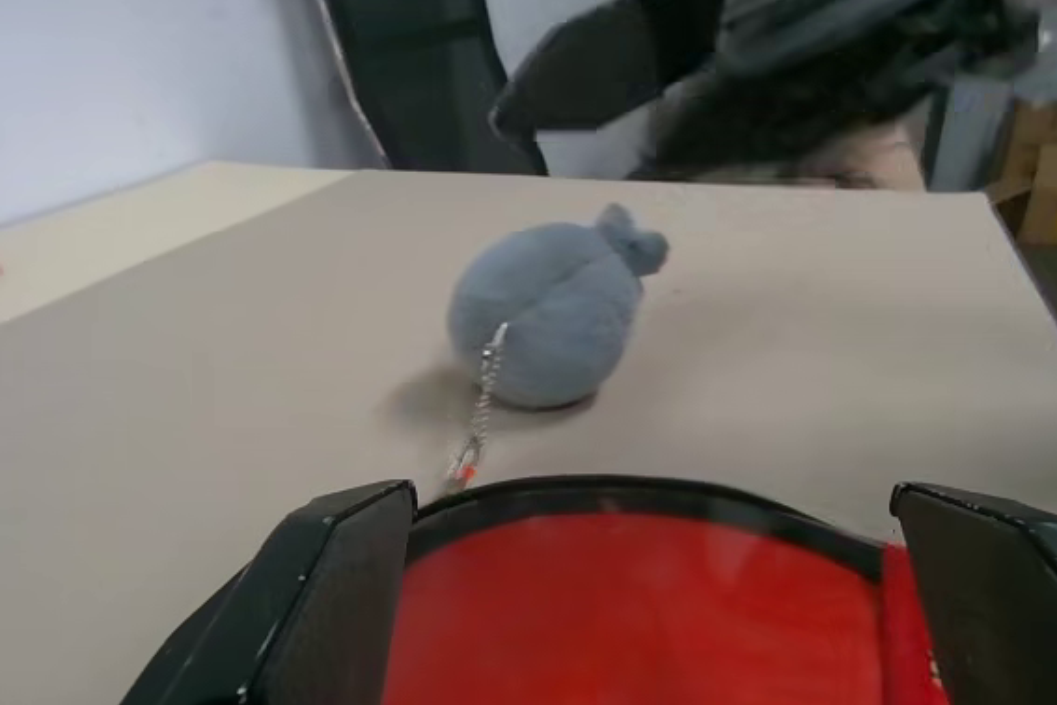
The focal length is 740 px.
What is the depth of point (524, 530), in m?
0.246
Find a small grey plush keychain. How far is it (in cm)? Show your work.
Pixel: (545, 327)
Endpoints: (479, 260), (581, 400)
Size in the image = sqrt((581 - 479)^2 + (400 - 260)^2) = 173 px
Real size: about 7.4 cm
Distance from the camera = focal length * real size / size in the image = 740 * 7.4 / 173 = 31.7 cm
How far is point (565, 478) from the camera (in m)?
0.258
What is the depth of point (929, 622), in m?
0.093
